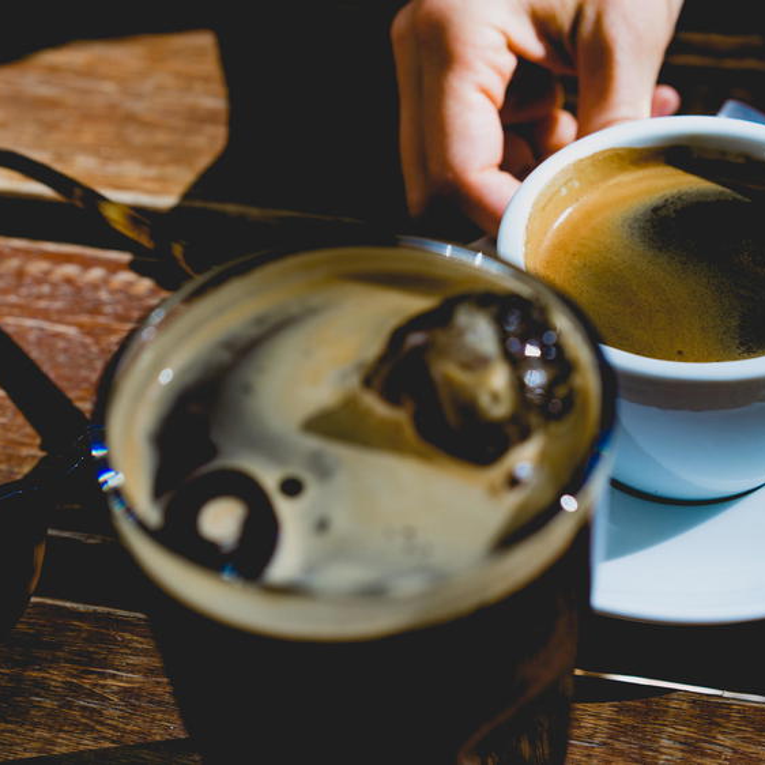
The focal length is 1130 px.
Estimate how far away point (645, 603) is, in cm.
23.7
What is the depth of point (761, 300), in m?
0.278
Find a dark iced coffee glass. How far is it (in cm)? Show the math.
Location: (364, 501)
Opposite edges: (311, 252), (417, 758)
Size in pixels = sqrt((417 - 311)**2 + (758 - 252)**2) = 517 px
Physical size ~ 8.3 cm
Depth = focal length * physical size / size in pixels = 1130 * 8.3 / 517 = 18.1 cm
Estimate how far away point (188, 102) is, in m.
0.405
